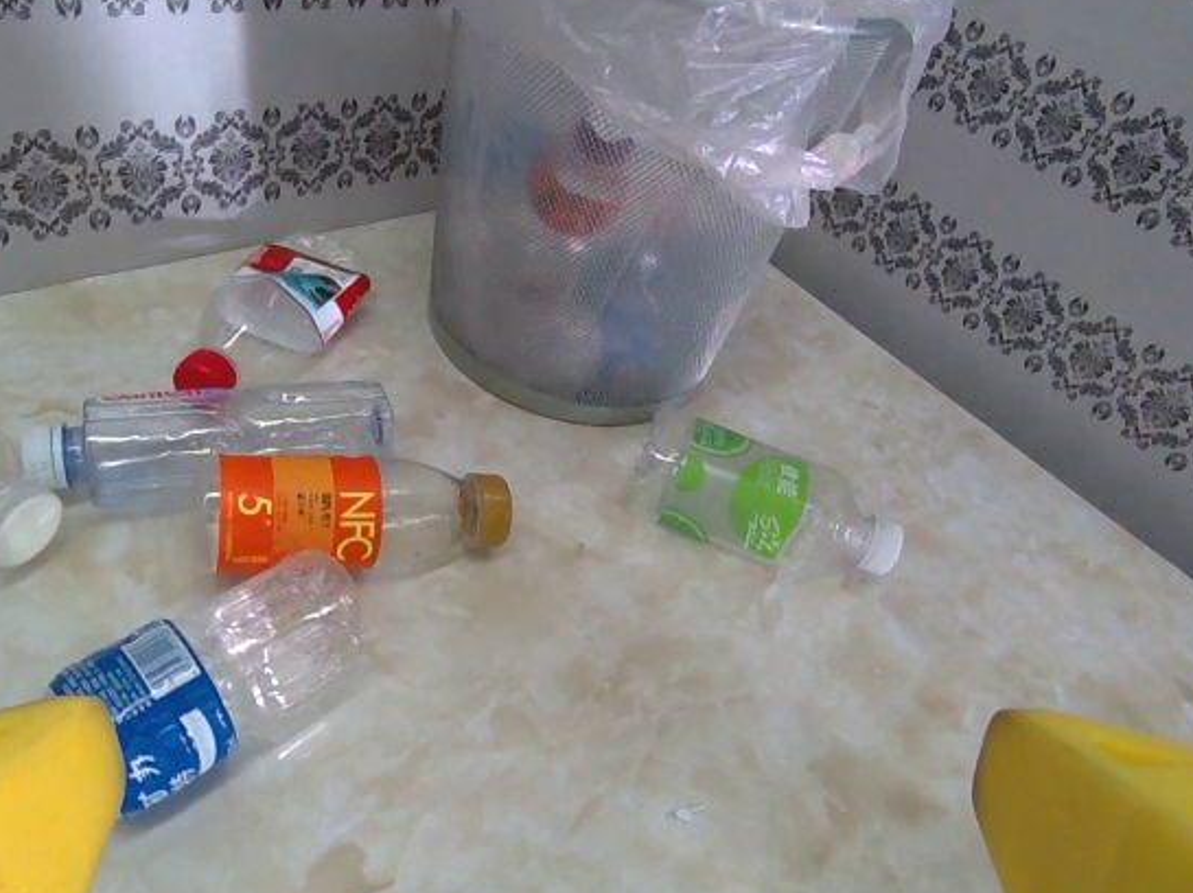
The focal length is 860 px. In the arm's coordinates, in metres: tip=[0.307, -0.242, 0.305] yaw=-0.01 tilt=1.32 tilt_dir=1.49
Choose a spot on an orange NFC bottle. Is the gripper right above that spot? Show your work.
Orange NFC bottle: at (349, 515)
Spot straight below the gripper: below the image
Offset right in the image: about -0.040 m
Offset up in the image: about 0.238 m
Image right, in the arm's axes = (cos(yaw), sin(yaw)) = (cos(-0.01), sin(-0.01)) = (1.000, -0.010)
Image up, in the arm's axes = (-sin(yaw), cos(yaw)) = (0.010, 1.000)
Move = offset right * image right + offset up * image up = -0.040 * (1.000, -0.010) + 0.238 * (0.010, 1.000) = (-0.038, 0.238) m
Goal = tip + move = (0.307, -0.242) + (-0.038, 0.238) = (0.269, -0.004) m
Distance to move = sqrt((-0.038)^2 + 0.238^2) = 0.241 m
Lined up (within 0.02 m)? 0.241 >= 0.02, so no
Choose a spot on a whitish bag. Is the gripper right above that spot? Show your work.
Whitish bag: at (839, 33)
Spot straight below the gripper: below the image
Offset right in the image: about 0.136 m
Offset up in the image: about 0.363 m
Image right, in the arm's axes = (cos(yaw), sin(yaw)) = (cos(-0.01), sin(-0.01)) = (1.000, -0.010)
Image up, in the arm's axes = (-sin(yaw), cos(yaw)) = (0.010, 1.000)
Move = offset right * image right + offset up * image up = 0.136 * (1.000, -0.010) + 0.363 * (0.010, 1.000) = (0.140, 0.362) m
Goal = tip + move = (0.307, -0.242) + (0.140, 0.362) = (0.447, 0.120) m
Distance to move = sqrt(0.140^2 + 0.362^2) = 0.388 m
Lined up (within 0.02 m)? 0.388 >= 0.02, so no
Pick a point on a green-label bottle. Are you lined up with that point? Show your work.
Green-label bottle: at (754, 504)
Spot straight below the gripper: below the image
Offset right in the image: about 0.177 m
Offset up in the image: about 0.295 m
Image right, in the arm's axes = (cos(yaw), sin(yaw)) = (cos(-0.01), sin(-0.01)) = (1.000, -0.010)
Image up, in the arm's axes = (-sin(yaw), cos(yaw)) = (0.010, 1.000)
Move = offset right * image right + offset up * image up = 0.177 * (1.000, -0.010) + 0.295 * (0.010, 1.000) = (0.180, 0.293) m
Goal = tip + move = (0.307, -0.242) + (0.180, 0.293) = (0.487, 0.051) m
Distance to move = sqrt(0.180^2 + 0.293^2) = 0.344 m
Lined up (within 0.02 m)? 0.344 >= 0.02, so no
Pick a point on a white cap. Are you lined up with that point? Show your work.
White cap: at (27, 526)
Spot straight below the gripper: below the image
Offset right in the image: about -0.183 m
Offset up in the image: about 0.218 m
Image right, in the arm's axes = (cos(yaw), sin(yaw)) = (cos(-0.01), sin(-0.01)) = (1.000, -0.010)
Image up, in the arm's axes = (-sin(yaw), cos(yaw)) = (0.010, 1.000)
Move = offset right * image right + offset up * image up = -0.183 * (1.000, -0.010) + 0.218 * (0.010, 1.000) = (-0.181, 0.220) m
Goal = tip + move = (0.307, -0.242) + (-0.181, 0.220) = (0.126, -0.022) m
Distance to move = sqrt((-0.181)^2 + 0.220^2) = 0.285 m
Lined up (within 0.02 m)? 0.285 >= 0.02, so no
